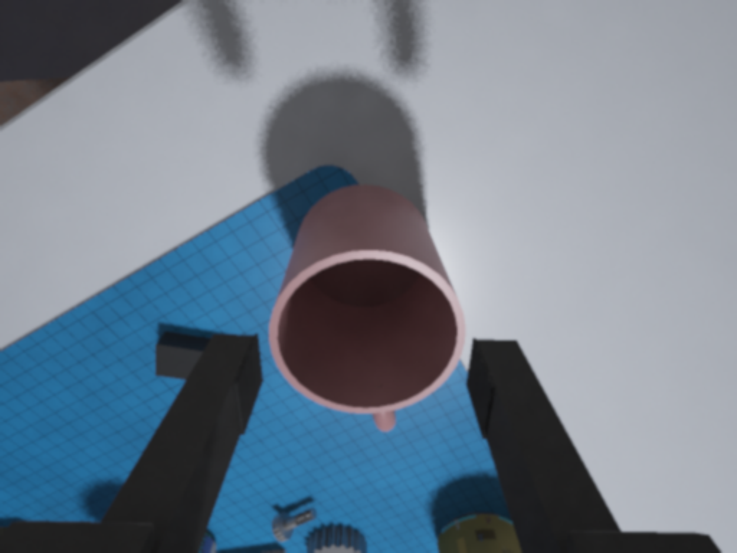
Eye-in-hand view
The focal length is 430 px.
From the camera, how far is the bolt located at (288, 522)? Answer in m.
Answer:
Roughly 0.322 meters
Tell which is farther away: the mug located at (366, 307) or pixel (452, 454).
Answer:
Pixel (452, 454)
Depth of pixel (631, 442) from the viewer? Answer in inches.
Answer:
Roughly 12.3 inches
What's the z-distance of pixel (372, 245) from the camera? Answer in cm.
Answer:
Roughly 14.8 centimeters
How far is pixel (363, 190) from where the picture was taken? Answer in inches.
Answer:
Roughly 8.2 inches
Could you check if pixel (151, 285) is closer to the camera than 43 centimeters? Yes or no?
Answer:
Yes
